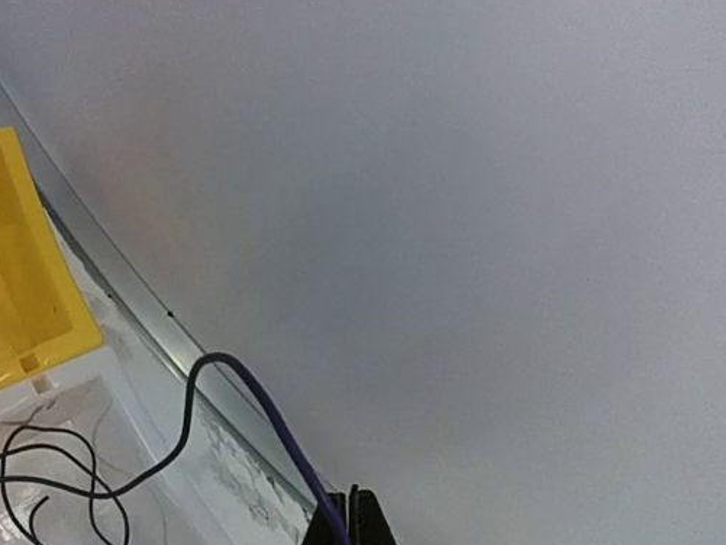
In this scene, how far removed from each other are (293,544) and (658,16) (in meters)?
0.321

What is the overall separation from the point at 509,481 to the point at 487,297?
4.70 inches

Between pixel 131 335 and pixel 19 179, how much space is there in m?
0.118

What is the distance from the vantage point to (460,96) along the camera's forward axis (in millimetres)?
173

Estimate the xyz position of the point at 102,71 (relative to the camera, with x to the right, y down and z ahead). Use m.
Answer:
(-0.145, -0.112, 0.238)

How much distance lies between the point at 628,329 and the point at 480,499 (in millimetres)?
144

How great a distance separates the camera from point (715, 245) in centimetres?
15.6

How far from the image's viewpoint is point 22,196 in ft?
0.606

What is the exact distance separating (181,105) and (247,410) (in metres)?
0.196

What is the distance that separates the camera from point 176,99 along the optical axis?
8.89 inches

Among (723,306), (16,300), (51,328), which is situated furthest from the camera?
(16,300)

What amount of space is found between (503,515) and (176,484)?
0.194 m

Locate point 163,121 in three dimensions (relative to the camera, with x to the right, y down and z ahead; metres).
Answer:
(-0.103, -0.078, 0.235)

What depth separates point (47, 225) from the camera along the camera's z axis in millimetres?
188

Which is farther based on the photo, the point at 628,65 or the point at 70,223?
the point at 70,223

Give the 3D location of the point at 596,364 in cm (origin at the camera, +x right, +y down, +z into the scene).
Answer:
(10.2, 4.0, 20.0)

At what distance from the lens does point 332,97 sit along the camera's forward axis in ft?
0.635

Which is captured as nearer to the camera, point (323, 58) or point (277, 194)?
point (323, 58)

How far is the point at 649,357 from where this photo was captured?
187mm

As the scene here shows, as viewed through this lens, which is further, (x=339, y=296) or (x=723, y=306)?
(x=339, y=296)

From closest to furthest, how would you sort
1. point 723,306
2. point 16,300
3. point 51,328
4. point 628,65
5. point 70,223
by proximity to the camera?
point 628,65 → point 723,306 → point 51,328 → point 16,300 → point 70,223

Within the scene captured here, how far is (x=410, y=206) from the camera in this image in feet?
0.665

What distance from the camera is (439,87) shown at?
0.175m
